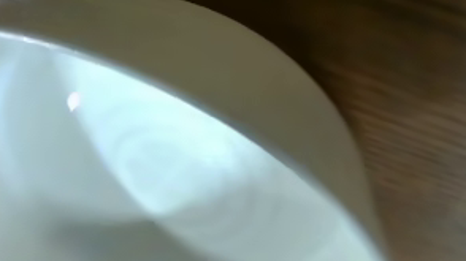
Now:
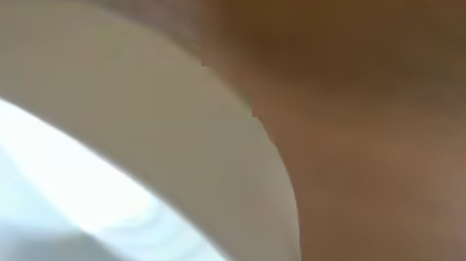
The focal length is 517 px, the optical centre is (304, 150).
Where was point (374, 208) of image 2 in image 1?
out of view
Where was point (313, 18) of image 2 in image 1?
[456, 197]
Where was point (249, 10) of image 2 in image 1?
[369, 173]
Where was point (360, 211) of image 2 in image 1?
out of view
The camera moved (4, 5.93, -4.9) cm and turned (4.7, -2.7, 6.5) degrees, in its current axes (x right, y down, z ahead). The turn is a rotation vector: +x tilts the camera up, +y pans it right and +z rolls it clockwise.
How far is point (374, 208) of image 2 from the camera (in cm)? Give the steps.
Same point in image 1: out of view, so can't triangulate
Depth by eye ≈ 20.4 cm
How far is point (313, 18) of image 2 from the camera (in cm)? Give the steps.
Same point in image 1: (456, 197)
Lens distortion: small
With the camera's turn undone = (456, 197) rotated by (-4.7, 2.7, -6.5) degrees = (491, 222)
Shift in y = 222 - 18 = 204 px
Pixels from centre = 222 - 150 = 72 px
Depth = (focal length * move down - pixels from centre * move ahead) / shift = (517 * 5.93 - 72 * (-4.9)) / 204 = (3065.81 - (-352.8)) / 204 = 3418.61 / 204 = 16.8 cm
